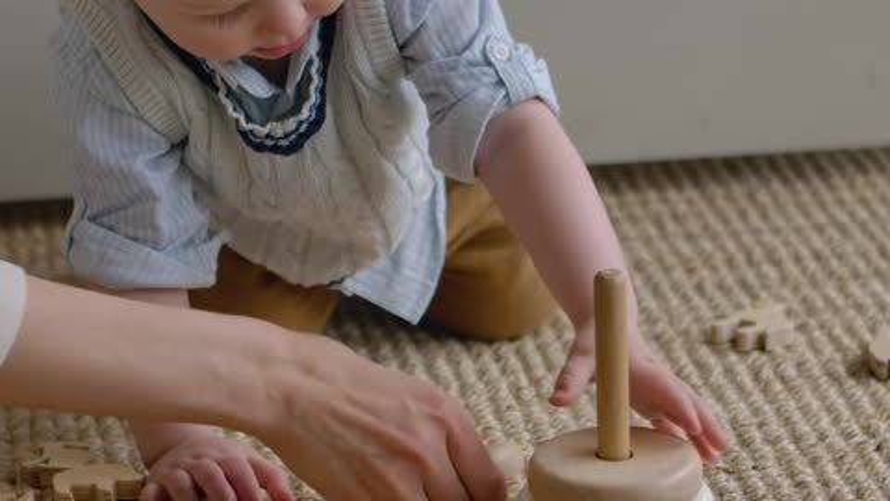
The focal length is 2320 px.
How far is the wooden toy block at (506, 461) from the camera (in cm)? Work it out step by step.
Opposite edges: (489, 453), (525, 453)
True span ≈ 2.3 cm
Apparent span = 525 - 489 = 36 px
Depth = focal length * true span / apparent span = 2320 * 2.3 / 36 = 148.2 cm
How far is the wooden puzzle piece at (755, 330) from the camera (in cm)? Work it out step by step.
Opposite edges: (708, 341), (787, 314)
True span ≈ 6.0 cm
Apparent span = sqrt((787 - 708)^2 + (341 - 314)^2) = 83 px
Depth = focal length * true span / apparent span = 2320 * 6.0 / 83 = 167.7 cm
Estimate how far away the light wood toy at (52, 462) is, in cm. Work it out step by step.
Opposite edges: (22, 481), (83, 442)
True span ≈ 4.7 cm
Apparent span = sqrt((83 - 22)^2 + (481 - 442)^2) = 72 px
Depth = focal length * true span / apparent span = 2320 * 4.7 / 72 = 151.4 cm
